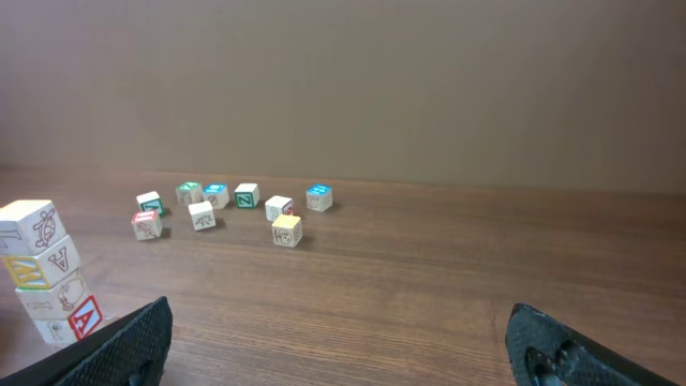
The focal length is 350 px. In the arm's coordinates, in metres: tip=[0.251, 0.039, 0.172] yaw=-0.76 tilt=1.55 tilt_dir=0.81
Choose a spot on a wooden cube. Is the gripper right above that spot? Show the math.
Wooden cube: pixel (32, 228)
Spot straight below the gripper: below the picture
Error right in the picture ≈ -0.223 m
Error up in the picture ≈ 0.139 m
Picture right, in the arm's axes = (cos(yaw), sin(yaw)) = (cos(-0.76), sin(-0.76)) = (0.725, -0.689)
Picture up, in the arm's axes = (-sin(yaw), cos(yaw)) = (0.689, 0.725)
Move = error right · picture right + error up · picture up = -0.223 · (0.725, -0.689) + 0.139 · (0.689, 0.725) = (-0.066, 0.254) m
New position = tip + move = (0.251, 0.039) + (-0.066, 0.254) = (0.185, 0.293) m
Length of the move = √((-0.066)² + 0.254²) = 0.262 m
Lined up (within 0.02 m)? 0.262 ≥ 0.02, so no
